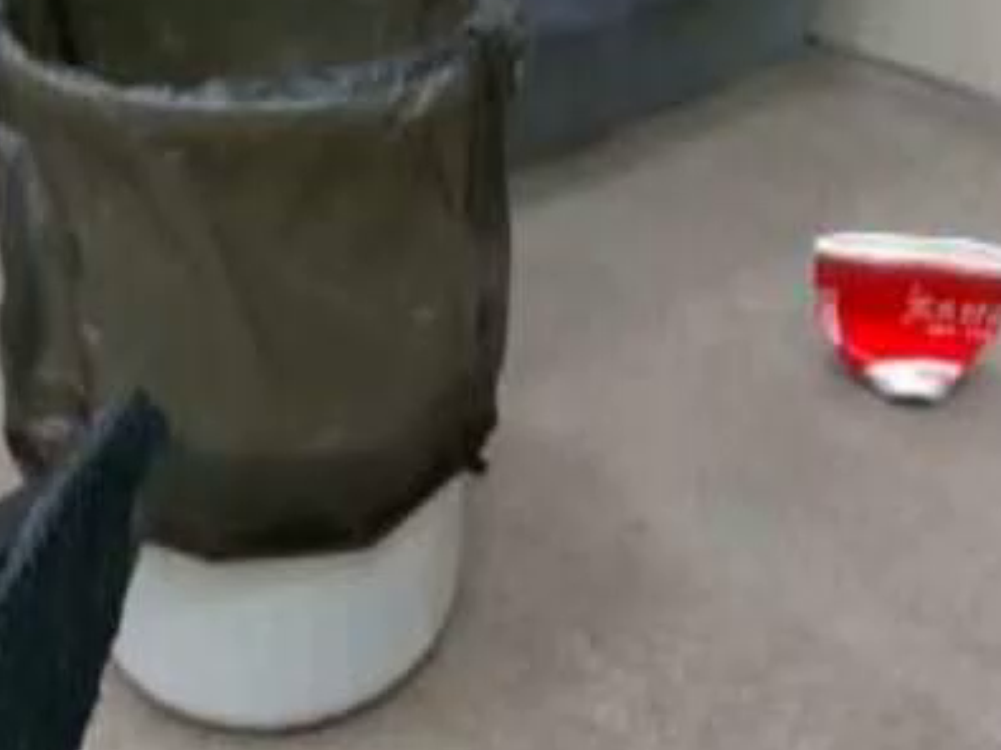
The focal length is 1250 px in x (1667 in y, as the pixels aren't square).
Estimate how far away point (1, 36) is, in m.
0.515
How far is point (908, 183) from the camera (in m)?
1.279
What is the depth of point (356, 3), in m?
0.683
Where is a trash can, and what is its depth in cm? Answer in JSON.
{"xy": [249, 122], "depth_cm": 47.9}
